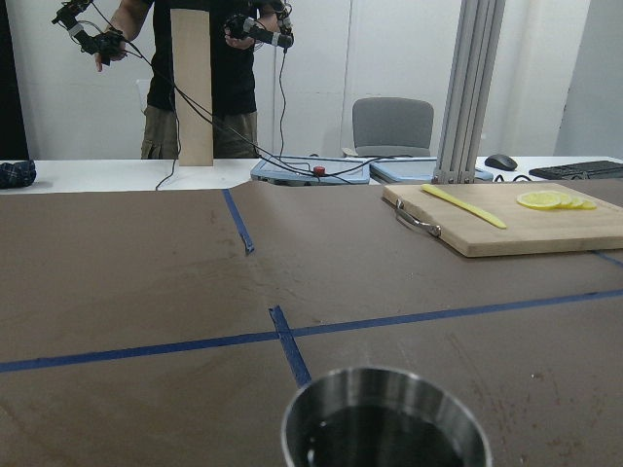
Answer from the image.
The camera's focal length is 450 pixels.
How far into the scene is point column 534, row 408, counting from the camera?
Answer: 30.4 cm
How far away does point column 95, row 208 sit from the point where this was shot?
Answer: 62.3 cm
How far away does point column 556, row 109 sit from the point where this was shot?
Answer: 239.8 cm
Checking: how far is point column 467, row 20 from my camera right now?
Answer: 68.8 cm
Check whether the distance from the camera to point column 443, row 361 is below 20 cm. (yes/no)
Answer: No
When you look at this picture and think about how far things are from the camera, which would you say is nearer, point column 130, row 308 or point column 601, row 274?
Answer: Point column 130, row 308
